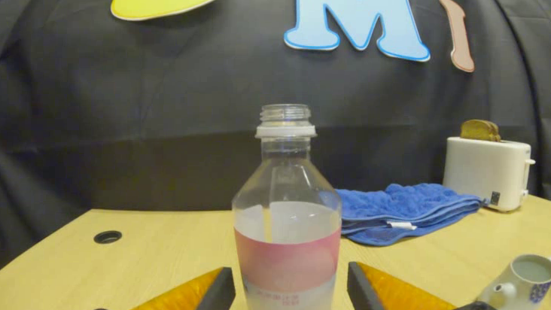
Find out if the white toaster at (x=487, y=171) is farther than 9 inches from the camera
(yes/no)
Yes
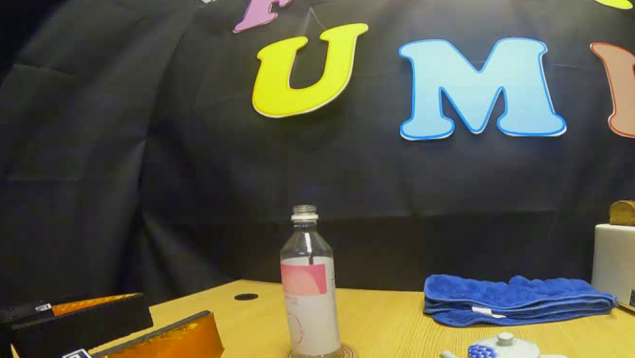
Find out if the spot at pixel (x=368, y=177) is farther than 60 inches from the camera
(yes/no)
No
